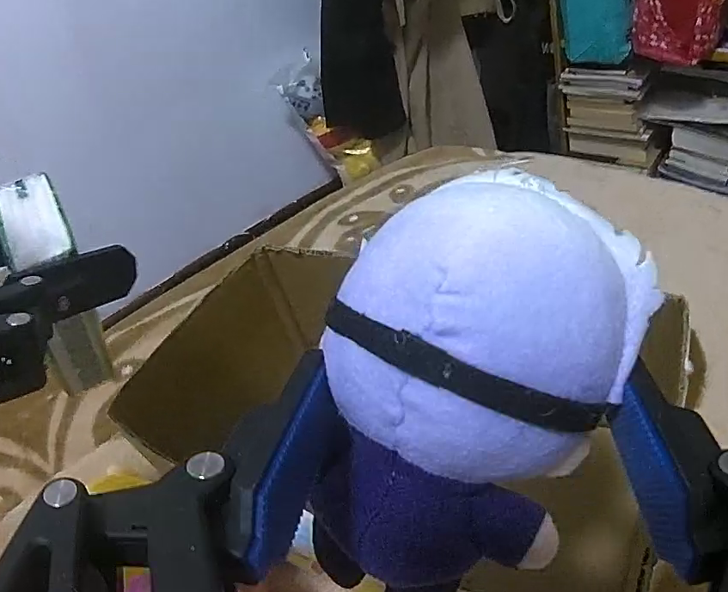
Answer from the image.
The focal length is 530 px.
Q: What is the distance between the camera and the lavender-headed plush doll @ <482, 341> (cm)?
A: 9.0 cm
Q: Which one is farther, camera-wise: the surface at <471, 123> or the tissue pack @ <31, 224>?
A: the surface at <471, 123>
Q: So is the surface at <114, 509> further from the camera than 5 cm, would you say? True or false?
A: true
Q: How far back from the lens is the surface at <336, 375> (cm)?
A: 10.6 cm
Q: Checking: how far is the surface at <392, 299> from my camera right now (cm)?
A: 9.8 cm
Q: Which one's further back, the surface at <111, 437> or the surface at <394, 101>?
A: the surface at <394, 101>
